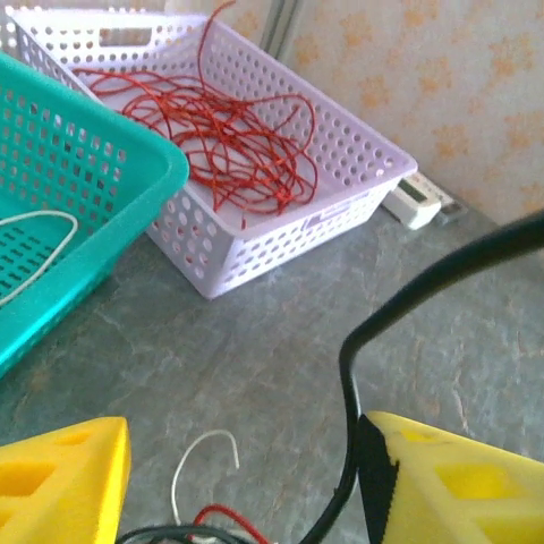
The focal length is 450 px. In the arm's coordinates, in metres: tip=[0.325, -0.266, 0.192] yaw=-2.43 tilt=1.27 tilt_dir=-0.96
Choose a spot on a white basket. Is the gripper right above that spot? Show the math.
White basket: pixel (219, 254)
Going straight down, the gripper lands: below the picture
Error right in the picture ≈ 0.021 m
Error up in the picture ≈ 0.187 m
Picture right, in the arm's axes = (cos(yaw), sin(yaw)) = (cos(-2.43), sin(-2.43)) = (-0.757, -0.653)
Picture up, in the arm's axes = (-sin(yaw), cos(yaw)) = (0.653, -0.757)
Move = error right × picture right + error up × picture up = 0.021 × (-0.757, -0.653) + 0.187 × (0.653, -0.757) = (0.106, -0.155) m
Goal = tip + move = (0.325, -0.266) + (0.106, -0.155) = (0.431, -0.421) m
Distance to move = √(0.106² + (-0.155)²) = 0.188 m
Lined up (within 0.02 m)? 0.188 ≥ 0.02, so no
